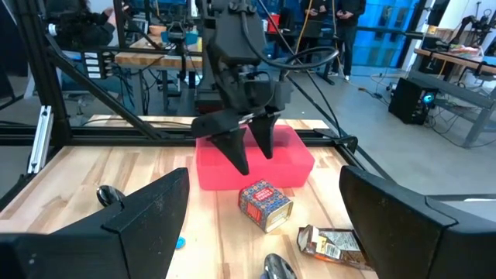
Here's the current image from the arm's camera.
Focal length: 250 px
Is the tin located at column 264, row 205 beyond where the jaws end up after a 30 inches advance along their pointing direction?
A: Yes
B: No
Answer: B
